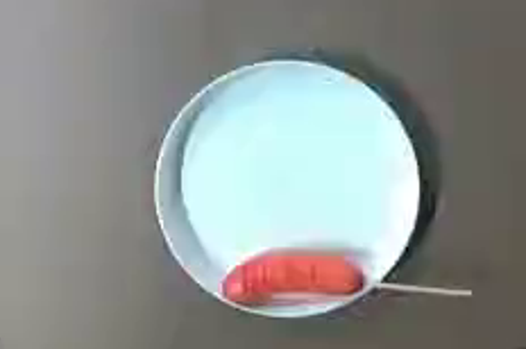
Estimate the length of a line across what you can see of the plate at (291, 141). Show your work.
Real size: about 18.4 cm
Edges: (154, 186), (417, 170)
Size in pixels = sqrt((417 - 154)^2 + (186 - 170)^2) = 263 px
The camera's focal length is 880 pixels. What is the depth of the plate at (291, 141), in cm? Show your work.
Depth = focal length * real size / size in pixels = 880 * 18.4 / 263 = 61.6 cm
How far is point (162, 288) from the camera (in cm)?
63.8
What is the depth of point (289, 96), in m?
0.62
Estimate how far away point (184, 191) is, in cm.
62.6
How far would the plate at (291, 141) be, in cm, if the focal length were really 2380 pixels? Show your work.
Depth = focal length * real size / size in pixels = 2380 * 18.4 / 263 = 166.5 cm
